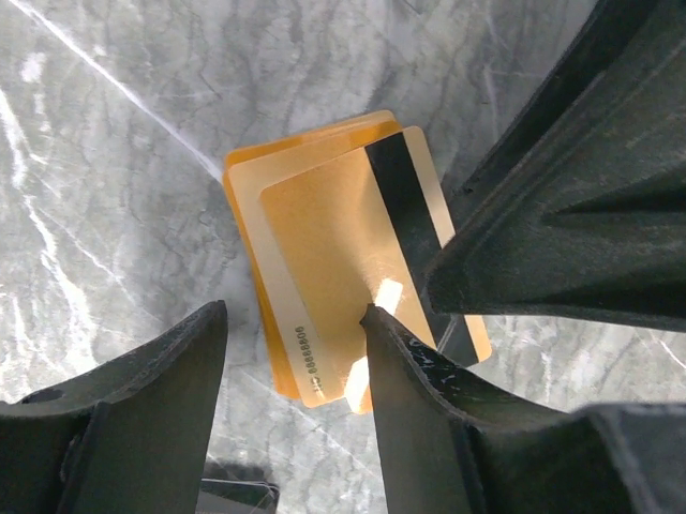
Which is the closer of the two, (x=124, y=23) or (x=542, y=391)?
(x=124, y=23)

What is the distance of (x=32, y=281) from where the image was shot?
13.6 centimetres

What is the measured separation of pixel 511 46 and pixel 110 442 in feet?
0.502

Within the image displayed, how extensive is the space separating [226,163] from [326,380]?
0.077 meters

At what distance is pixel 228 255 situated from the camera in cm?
14.7

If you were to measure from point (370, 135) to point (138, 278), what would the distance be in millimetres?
85

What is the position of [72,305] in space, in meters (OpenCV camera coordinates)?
(-0.086, 0.015, 0.141)

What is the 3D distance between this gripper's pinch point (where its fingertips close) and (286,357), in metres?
0.015

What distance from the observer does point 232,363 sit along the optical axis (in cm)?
15.6

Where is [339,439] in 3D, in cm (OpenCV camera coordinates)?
(-0.2, 6.8, 17.1)

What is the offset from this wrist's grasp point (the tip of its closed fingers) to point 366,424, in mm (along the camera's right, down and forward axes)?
(24, 44, 24)

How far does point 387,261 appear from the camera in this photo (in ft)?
0.491

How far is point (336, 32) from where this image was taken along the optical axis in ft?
0.451

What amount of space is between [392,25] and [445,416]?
11.9 cm

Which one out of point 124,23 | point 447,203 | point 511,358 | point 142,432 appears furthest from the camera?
point 511,358

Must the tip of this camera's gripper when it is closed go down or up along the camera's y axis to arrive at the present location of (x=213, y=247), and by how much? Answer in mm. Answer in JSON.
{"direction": "up", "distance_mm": 21}

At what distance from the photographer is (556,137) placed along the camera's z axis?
0.091 metres

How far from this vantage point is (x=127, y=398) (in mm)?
70

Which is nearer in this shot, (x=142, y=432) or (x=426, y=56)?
(x=142, y=432)

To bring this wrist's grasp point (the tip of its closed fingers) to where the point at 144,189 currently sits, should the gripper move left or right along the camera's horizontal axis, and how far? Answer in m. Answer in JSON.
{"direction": "left", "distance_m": 0.045}

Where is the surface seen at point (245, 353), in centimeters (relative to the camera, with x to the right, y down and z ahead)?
(-3.3, 3.3, 15.6)

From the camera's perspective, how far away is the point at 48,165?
0.427 ft

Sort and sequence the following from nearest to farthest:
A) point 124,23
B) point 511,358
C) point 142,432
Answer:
point 142,432
point 124,23
point 511,358

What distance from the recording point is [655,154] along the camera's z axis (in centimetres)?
8.7

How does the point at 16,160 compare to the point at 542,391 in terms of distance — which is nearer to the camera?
the point at 16,160

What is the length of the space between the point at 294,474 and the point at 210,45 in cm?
15.0
